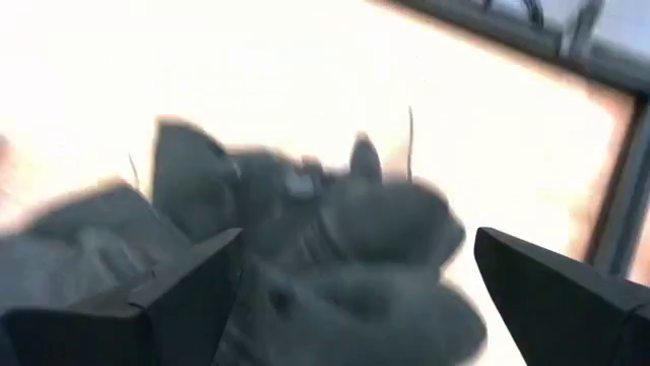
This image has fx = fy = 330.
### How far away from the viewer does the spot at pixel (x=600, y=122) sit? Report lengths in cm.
Maybe 28.8 centimeters.

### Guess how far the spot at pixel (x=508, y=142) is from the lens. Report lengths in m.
It's roughly 0.285 meters from the lens.

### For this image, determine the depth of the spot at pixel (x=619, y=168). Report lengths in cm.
27.0 centimeters.

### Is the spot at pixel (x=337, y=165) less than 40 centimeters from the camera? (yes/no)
Yes.

